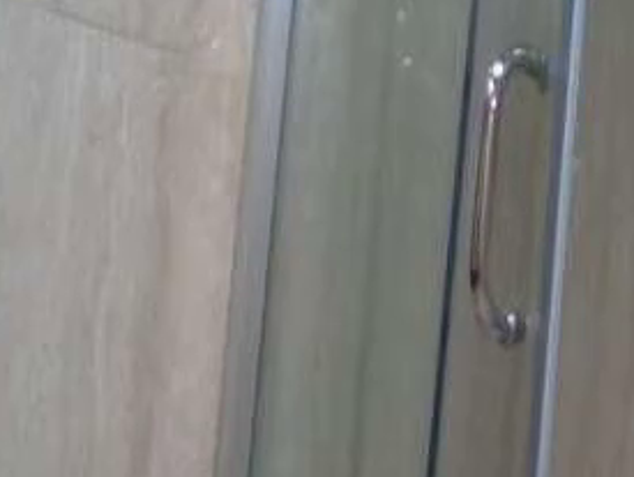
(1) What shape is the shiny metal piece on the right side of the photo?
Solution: A long, narrow D shape
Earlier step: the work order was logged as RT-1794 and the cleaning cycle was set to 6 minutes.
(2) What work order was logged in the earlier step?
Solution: RT-1794
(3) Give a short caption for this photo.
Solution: Glass shower door beside a beige wall
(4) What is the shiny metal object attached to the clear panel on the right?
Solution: It is a door handle, most likely for a glass shower door.
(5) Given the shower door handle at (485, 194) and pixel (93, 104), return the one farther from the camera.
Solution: It would be pixel (93, 104).
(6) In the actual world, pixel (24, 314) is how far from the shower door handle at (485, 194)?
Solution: I get 50.7 cm.
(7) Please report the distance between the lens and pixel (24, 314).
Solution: The camera is 80.9 cm from pixel (24, 314).
